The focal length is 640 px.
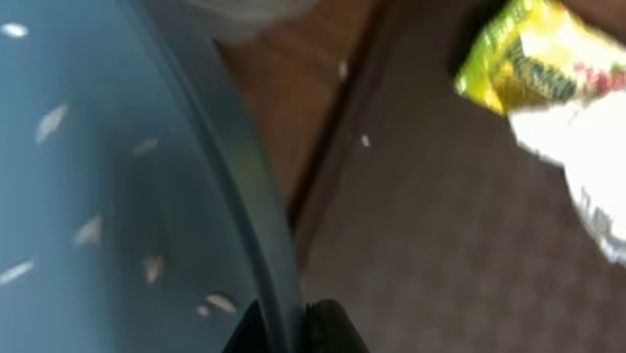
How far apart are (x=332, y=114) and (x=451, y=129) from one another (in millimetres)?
58

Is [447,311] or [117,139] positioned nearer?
[117,139]

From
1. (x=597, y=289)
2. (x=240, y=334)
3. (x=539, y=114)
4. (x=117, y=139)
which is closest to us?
(x=240, y=334)

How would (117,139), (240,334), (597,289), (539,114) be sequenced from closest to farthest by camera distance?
(240,334) < (117,139) < (539,114) < (597,289)

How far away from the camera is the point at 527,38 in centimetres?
28.6

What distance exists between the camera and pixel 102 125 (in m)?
0.110

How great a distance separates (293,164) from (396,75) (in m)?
0.066

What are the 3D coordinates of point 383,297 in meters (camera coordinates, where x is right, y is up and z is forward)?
(0.031, -0.054, 0.296)

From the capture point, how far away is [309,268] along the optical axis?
0.290 m

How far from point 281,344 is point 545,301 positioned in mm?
262

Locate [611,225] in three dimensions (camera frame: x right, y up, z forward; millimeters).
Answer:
(139, -22, 304)

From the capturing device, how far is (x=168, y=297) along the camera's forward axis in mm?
118

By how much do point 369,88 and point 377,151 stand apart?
0.030 metres

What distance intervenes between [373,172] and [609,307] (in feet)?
0.427

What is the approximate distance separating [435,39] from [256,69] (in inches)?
3.49

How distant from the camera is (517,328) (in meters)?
0.306

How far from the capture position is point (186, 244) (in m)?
0.113

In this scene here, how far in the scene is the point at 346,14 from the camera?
0.301 m

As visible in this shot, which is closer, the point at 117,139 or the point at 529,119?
the point at 117,139

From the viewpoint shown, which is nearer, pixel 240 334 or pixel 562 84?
pixel 240 334

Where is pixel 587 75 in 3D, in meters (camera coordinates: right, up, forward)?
(0.127, 0.047, 0.295)

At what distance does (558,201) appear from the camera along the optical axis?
313mm

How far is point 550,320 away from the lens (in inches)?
12.15
